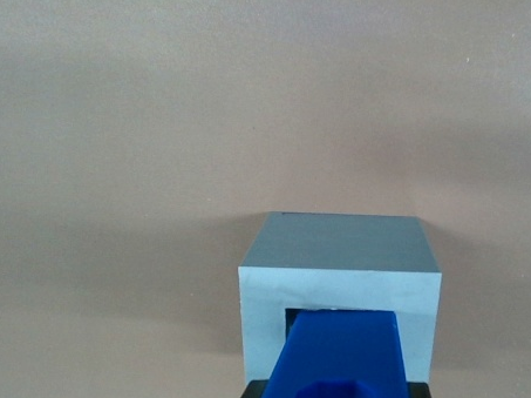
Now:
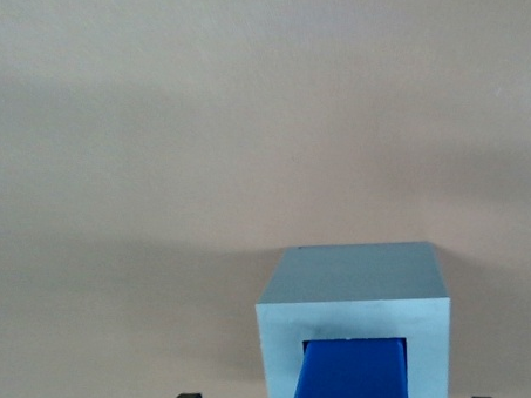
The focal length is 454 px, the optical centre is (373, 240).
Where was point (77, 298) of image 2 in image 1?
[25, 275]
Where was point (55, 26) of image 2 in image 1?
out of view
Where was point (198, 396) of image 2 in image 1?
on the gripper
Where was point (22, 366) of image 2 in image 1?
out of view
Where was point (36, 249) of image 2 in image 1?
out of view
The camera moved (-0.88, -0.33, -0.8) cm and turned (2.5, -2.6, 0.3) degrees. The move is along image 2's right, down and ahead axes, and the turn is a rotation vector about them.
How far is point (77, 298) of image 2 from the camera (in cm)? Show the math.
Match in image 1: (25, 275)
Lens distortion: small
Corrected for the turn = (25, 275) rotated by (-2.5, 2.6, -0.3) degrees = (55, 295)
Disparity in x = 55 - 77 = -22 px
Pixels from centre = 55 - 373 = -318 px
Depth = (focal length * move right - pixels from centre * move ahead) / disparity = (454 * (-0.88) - (-318) * (-0.8)) / (-22) = (-399.52 - 254.4) / (-22) = -653.92 / (-22) = 29.7 cm
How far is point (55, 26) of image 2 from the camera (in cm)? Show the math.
Match in image 1: out of view, so can't triangulate
Depth ~ 24.2 cm
